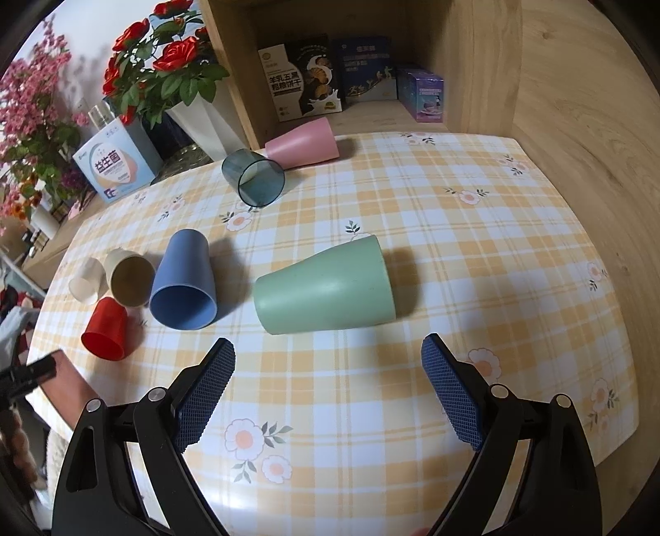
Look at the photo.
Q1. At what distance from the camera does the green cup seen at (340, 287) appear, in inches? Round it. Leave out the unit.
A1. 7

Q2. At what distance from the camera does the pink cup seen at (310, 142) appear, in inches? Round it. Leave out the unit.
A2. 14

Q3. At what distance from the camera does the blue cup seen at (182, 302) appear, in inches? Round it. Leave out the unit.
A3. 10

